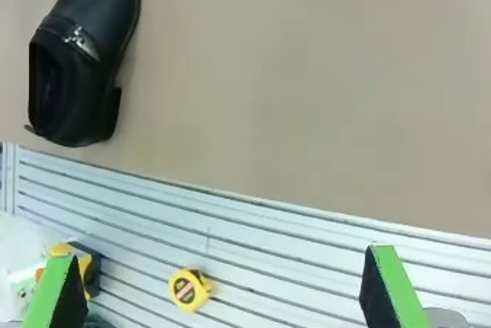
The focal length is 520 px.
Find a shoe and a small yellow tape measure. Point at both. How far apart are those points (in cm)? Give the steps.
Shoe: pixel (77, 47), depth ≈ 55.0 cm
Small yellow tape measure: pixel (190, 289), depth ≈ 71.3 cm
Difference across the image ≈ 34.0 cm
Depth difference = 71.3 - 55.0 = 16.3 cm
Straight-line distance = √(difference across the image² + depth difference²) = √(34.0² + 16.3²) = 37.7 cm
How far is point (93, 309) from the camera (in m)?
0.869
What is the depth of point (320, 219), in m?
0.616
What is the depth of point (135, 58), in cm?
60.0
